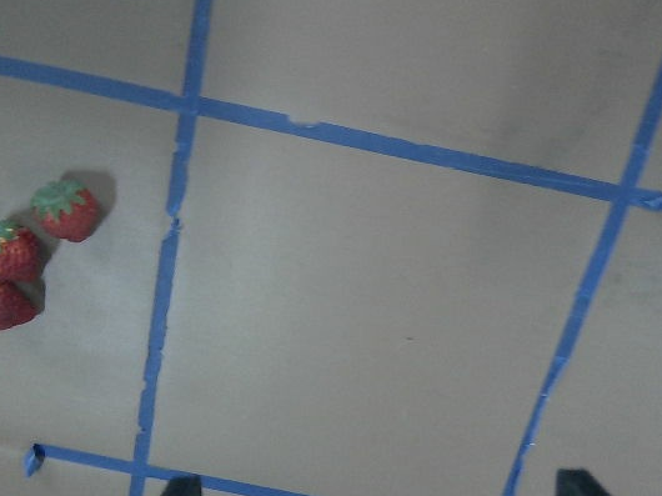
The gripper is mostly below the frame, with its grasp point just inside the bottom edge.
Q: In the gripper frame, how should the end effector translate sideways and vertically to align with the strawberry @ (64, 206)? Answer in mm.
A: left by 153 mm, up by 80 mm
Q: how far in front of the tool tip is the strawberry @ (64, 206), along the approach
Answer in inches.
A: 5.8 in
